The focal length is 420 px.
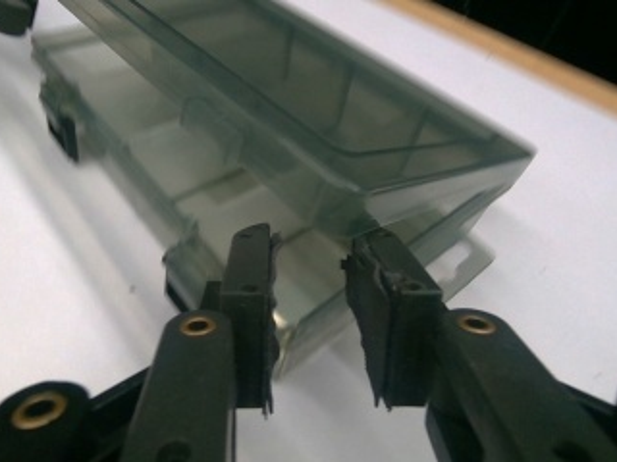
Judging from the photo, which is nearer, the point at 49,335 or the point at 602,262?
the point at 49,335

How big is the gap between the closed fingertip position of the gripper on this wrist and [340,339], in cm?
5.9

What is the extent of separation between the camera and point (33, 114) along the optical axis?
0.714 ft

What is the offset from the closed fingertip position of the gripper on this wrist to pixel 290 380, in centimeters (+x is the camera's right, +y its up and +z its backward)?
(-0.6, -4.4, -3.4)

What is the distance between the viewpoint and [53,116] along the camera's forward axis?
0.594 ft

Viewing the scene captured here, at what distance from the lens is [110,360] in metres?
0.140

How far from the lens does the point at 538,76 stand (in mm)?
382

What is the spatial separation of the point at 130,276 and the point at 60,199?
57 mm

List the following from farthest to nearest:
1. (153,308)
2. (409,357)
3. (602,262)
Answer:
(602,262) > (153,308) > (409,357)

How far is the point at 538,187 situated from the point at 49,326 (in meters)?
0.249

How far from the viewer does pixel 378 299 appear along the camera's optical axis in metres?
0.079

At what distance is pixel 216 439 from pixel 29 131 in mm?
224

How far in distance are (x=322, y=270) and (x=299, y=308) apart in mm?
22

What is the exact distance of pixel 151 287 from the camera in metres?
0.161

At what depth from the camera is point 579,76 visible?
394 mm

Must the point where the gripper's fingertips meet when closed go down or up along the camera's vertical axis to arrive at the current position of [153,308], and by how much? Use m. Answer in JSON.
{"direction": "down", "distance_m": 0.021}

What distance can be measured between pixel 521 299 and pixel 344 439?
10.3 centimetres

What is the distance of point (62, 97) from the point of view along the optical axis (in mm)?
174

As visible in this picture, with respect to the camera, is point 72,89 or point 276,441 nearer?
point 276,441

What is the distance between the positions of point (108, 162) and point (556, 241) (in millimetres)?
218

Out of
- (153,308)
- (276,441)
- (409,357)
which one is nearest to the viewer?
(409,357)

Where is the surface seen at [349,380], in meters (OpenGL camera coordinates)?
(0.014, -0.053, -0.151)

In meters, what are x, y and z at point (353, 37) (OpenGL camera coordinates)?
(0.036, 0.155, -0.339)

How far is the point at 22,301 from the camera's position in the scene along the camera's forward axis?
0.484 ft

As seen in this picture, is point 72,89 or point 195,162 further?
point 195,162

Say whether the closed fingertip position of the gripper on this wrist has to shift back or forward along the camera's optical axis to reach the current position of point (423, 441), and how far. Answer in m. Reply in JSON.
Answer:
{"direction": "forward", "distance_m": 0.028}

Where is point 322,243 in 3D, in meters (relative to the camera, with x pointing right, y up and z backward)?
(0.006, -0.006, -0.187)
